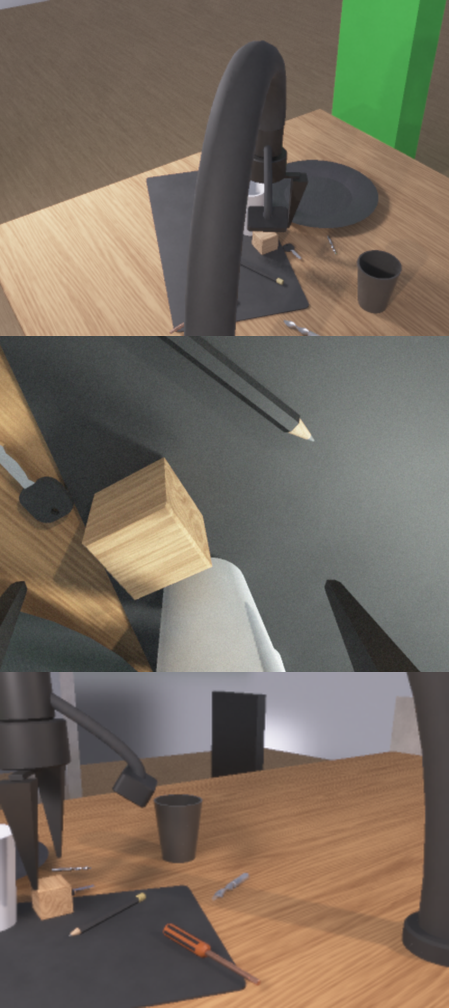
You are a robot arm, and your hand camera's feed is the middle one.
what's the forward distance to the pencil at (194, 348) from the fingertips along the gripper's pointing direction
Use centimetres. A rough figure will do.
5 cm.

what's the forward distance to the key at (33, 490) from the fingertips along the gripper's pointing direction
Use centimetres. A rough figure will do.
5 cm.

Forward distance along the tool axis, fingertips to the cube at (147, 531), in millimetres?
16 mm.

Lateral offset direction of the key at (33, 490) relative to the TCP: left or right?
Left.

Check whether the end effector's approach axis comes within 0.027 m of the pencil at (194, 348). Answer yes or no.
No.

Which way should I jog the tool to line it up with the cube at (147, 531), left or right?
Left.

